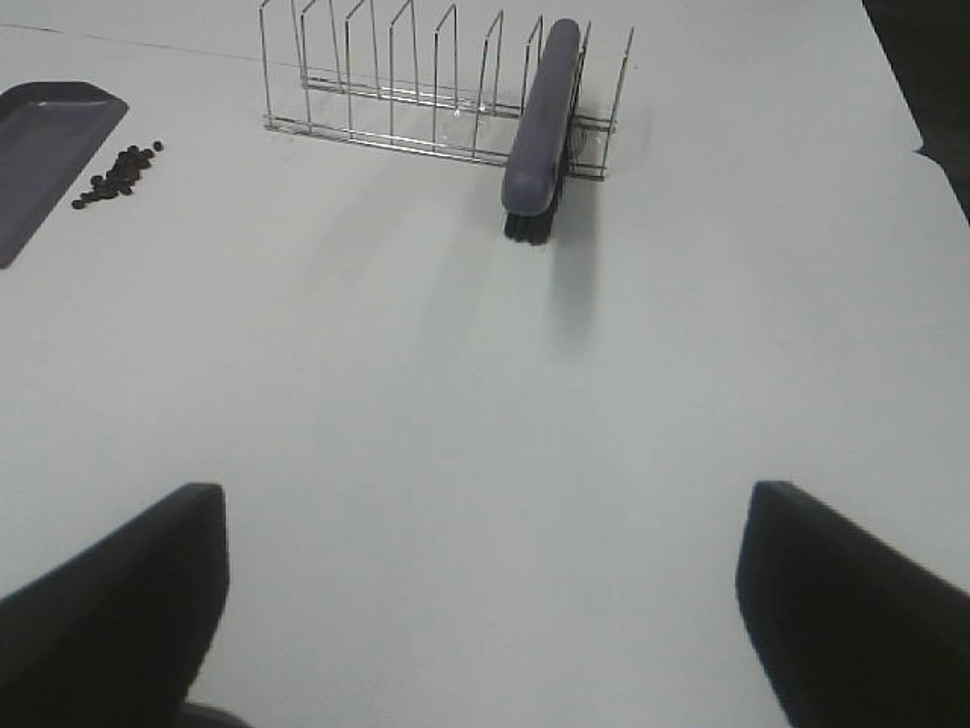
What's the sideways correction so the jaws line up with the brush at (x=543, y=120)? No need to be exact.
Right 5 centimetres
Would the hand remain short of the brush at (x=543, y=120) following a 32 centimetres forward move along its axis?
Yes
